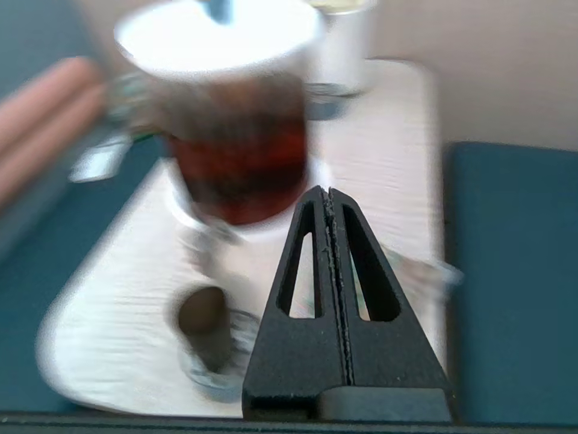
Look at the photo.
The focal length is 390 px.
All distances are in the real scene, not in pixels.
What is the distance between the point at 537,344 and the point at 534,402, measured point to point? 137 millimetres
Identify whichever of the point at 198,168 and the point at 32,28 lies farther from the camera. The point at 32,28
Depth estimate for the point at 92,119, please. 1466 millimetres
